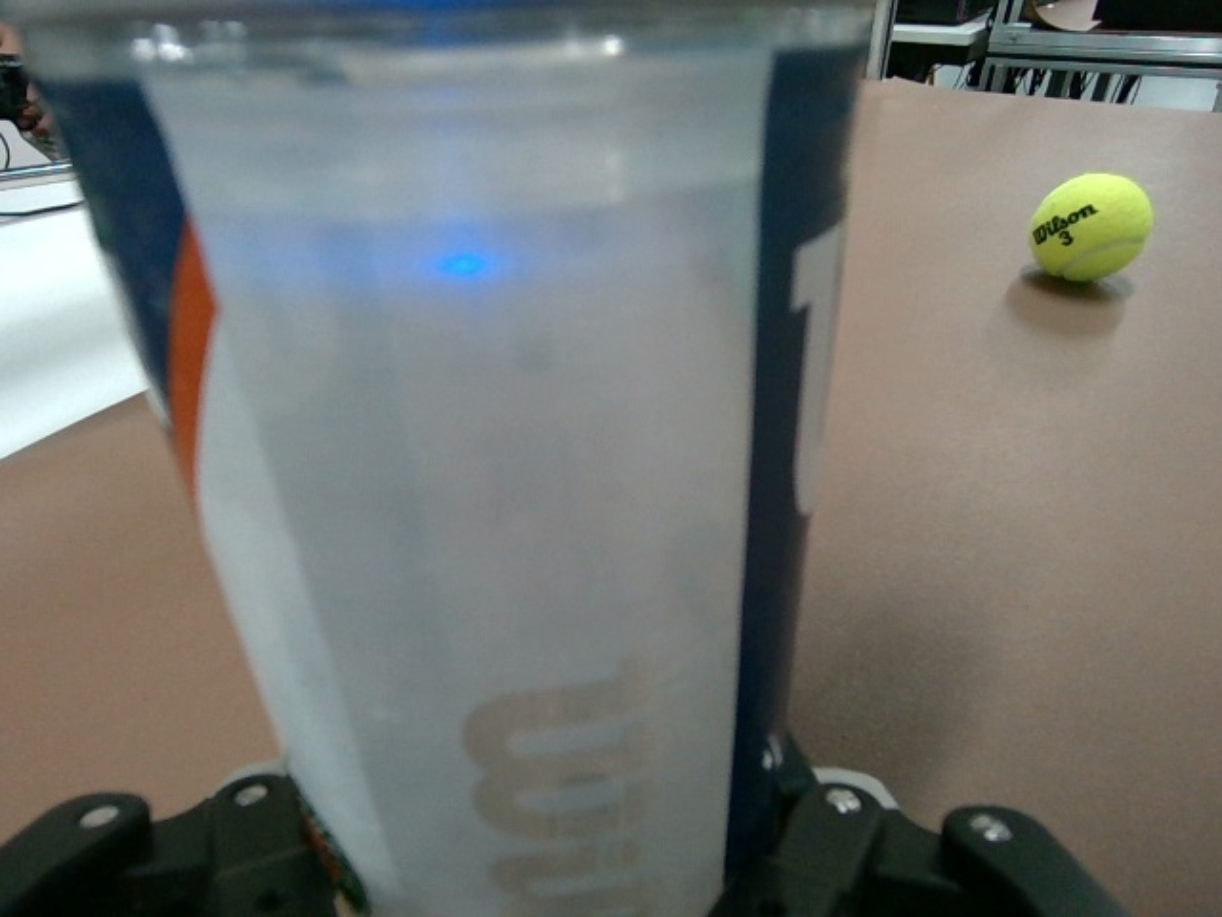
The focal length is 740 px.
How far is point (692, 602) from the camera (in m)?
0.075
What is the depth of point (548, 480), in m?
0.063
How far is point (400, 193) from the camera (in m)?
0.053
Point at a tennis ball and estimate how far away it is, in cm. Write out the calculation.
Pixel: (1093, 224)
Edges: (1091, 174), (1091, 279)
Size in the image = 279 - 174 = 105 px
Actual size ≈ 6.7 cm
Depth = focal length · actual size / size in the image = 740 · 6.7 / 105 = 47.2 cm
